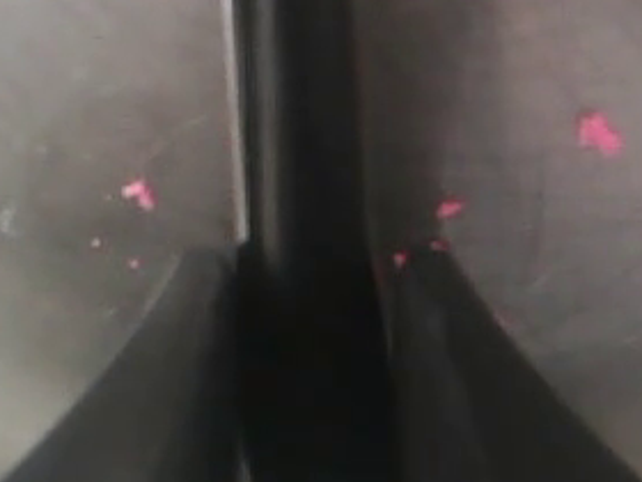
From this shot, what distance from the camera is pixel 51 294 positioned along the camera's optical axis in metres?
0.126

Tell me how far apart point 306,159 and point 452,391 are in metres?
0.031

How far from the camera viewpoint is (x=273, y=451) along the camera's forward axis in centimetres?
8.4

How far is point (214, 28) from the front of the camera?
0.387ft

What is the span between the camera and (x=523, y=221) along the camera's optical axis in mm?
119

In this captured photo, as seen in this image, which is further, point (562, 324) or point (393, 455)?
point (562, 324)

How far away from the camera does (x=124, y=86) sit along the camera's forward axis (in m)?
0.121

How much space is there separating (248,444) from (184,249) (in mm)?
41

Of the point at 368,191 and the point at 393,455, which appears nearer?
the point at 393,455

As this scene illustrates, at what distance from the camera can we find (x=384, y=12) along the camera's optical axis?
0.377 ft

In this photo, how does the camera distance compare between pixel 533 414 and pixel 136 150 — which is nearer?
pixel 533 414

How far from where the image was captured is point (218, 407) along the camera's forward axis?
0.089 meters

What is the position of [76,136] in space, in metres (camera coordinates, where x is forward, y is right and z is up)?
(0.123, -0.027, 0.011)

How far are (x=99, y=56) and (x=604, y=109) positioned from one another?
0.054 meters

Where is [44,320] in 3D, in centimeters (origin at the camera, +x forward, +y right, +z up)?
(12.7, -3.0, -0.9)

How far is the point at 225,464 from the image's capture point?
82mm

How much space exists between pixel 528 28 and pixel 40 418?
0.220 feet

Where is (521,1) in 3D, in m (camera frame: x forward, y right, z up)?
(0.115, 0.021, 0.025)

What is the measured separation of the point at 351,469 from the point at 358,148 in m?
0.041

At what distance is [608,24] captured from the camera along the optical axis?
115 millimetres
